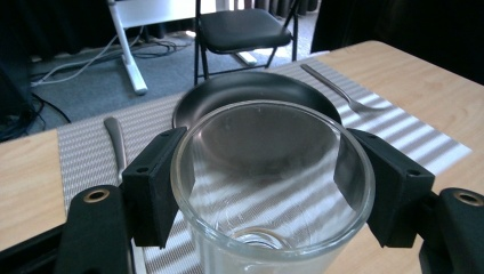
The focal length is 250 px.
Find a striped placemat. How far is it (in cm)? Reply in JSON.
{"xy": [88, 162], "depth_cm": 28.9}
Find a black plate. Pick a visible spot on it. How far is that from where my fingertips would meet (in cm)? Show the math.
Where the fingertips would meet: at (263, 153), depth ≈ 11.4 cm
Black plate: at (234, 88), depth ≈ 37.4 cm
Ahead = object depth − fingertip depth = 37.4 − 11.4 = 26.0 cm
Right of the fingertips ≈ -2.1 cm
Down from the fingertips ≈ -8.1 cm
Distance = √(ahead² + right² + down²) = √(26.0² + (-2.1)² + (-8.1)²) = 27.3 cm
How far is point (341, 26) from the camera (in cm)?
136.9
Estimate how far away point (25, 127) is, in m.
1.207
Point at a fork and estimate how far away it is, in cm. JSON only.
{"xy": [359, 107], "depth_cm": 37.6}
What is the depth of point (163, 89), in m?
1.468
